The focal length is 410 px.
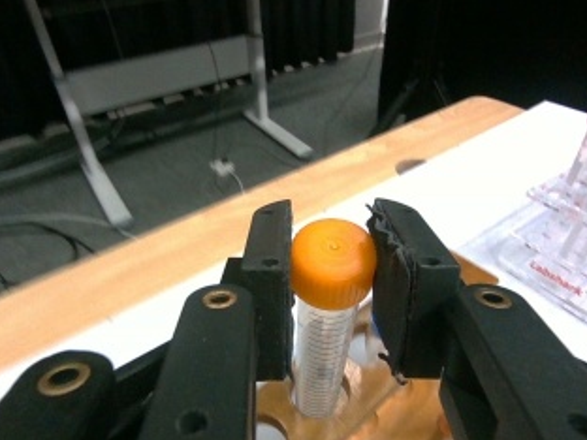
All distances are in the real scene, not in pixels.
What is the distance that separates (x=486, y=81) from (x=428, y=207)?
3.601ft

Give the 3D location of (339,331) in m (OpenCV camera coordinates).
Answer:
(0.011, 0.026, 0.096)

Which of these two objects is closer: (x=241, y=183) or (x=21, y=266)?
(x=21, y=266)

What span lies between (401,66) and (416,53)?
0.065 metres

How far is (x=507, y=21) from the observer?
1.140 metres

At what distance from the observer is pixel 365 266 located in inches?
3.37

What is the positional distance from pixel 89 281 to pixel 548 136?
1.705 ft

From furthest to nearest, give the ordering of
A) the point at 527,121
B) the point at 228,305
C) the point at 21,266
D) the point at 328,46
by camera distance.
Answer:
the point at 328,46, the point at 21,266, the point at 527,121, the point at 228,305

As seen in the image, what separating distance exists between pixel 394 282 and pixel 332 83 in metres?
2.356

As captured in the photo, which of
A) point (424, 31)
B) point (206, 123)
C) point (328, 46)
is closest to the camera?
point (424, 31)

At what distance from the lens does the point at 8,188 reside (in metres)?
1.547

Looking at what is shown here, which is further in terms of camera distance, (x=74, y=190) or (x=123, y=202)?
(x=74, y=190)

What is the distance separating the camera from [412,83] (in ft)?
4.865

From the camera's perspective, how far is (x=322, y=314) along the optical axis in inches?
3.50

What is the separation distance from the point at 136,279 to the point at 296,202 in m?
0.173

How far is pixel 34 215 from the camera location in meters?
1.420

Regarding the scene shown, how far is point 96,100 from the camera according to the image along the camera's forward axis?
1492mm

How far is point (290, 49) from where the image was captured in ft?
7.666

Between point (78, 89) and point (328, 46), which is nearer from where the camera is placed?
point (78, 89)

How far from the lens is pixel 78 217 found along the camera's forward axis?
1401mm

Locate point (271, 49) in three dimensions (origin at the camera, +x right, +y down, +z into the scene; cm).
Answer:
(-12.0, -94.4, 226.9)

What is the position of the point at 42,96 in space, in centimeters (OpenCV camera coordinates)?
(-110.5, -54.2, 179.0)

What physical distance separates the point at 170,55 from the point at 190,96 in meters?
0.613
